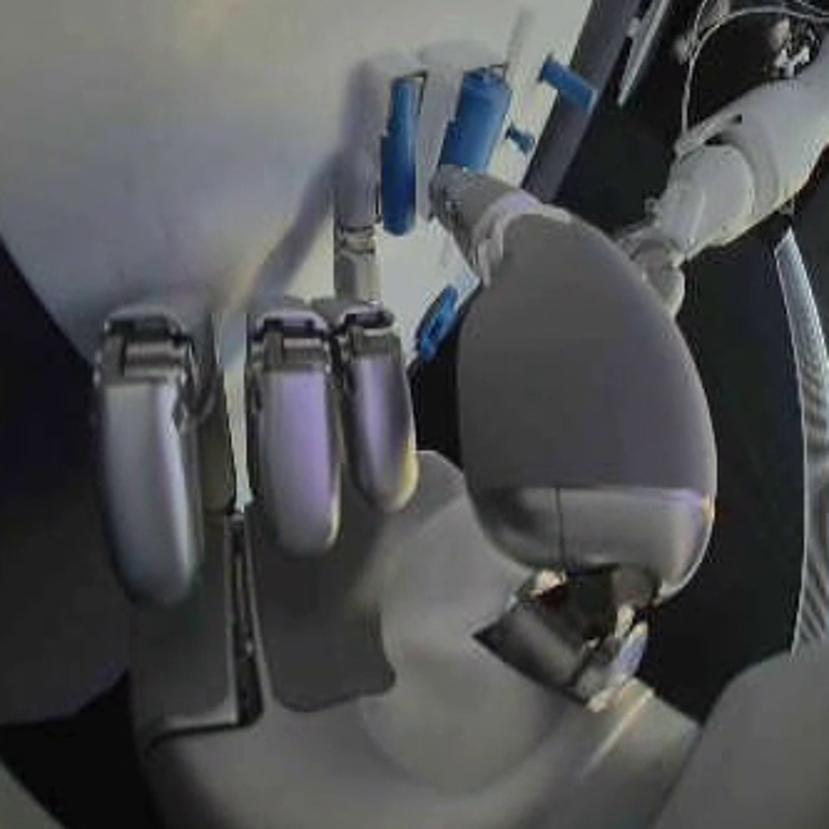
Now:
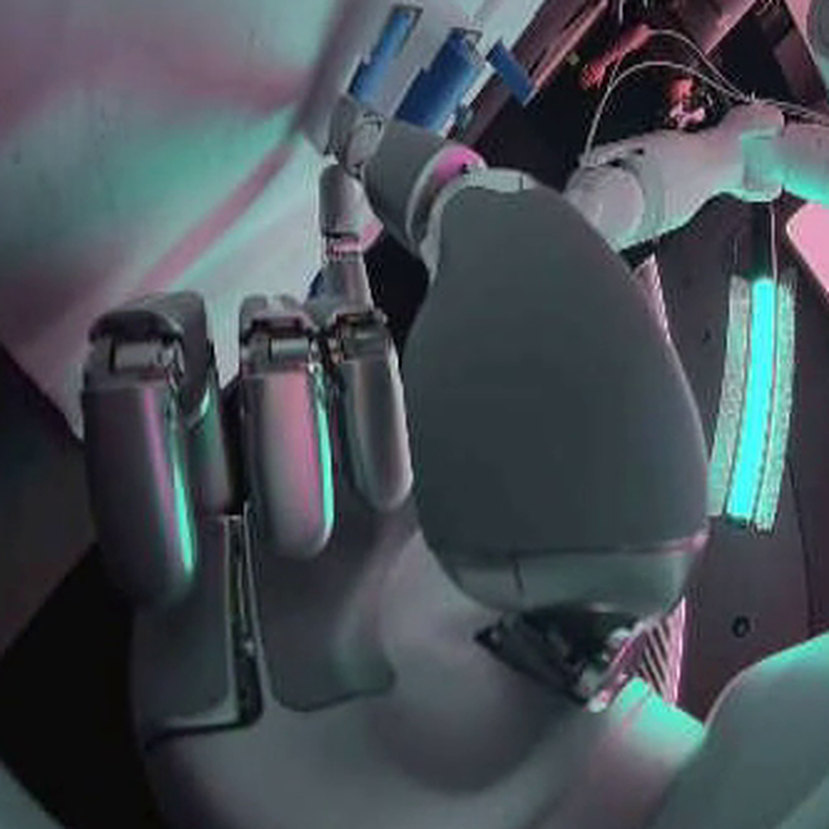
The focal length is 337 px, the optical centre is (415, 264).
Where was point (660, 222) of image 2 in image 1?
[778, 192]
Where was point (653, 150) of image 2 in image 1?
[752, 112]
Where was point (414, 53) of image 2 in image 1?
[437, 108]
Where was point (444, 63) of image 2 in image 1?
[467, 107]
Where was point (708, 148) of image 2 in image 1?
[810, 89]
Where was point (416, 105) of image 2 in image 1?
[455, 153]
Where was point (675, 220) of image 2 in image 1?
[793, 184]
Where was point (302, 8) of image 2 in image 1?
[316, 112]
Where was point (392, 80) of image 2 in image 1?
[424, 138]
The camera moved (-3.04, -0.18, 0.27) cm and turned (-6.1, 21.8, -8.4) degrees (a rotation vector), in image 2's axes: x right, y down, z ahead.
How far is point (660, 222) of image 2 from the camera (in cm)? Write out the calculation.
Same point in image 1: (778, 192)
Lens distortion: too large to triangulate
Depth by eye ≈ 40.2 cm
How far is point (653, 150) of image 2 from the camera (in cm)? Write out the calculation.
Same point in image 1: (752, 112)
Lens distortion: too large to triangulate
Depth by eye ≈ 40.1 cm
